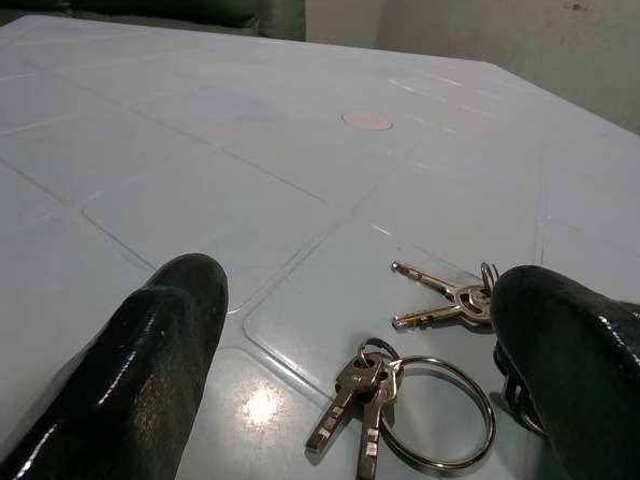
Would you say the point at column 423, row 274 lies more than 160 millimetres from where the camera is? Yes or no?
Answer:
yes
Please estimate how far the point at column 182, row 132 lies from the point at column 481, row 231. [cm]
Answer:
22.5 centimetres
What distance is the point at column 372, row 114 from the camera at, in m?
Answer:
0.437 metres
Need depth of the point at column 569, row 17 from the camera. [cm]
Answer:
89.4 centimetres
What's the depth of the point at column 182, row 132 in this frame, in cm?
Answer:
33.2 centimetres
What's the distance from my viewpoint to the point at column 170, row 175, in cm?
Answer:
26.7 centimetres
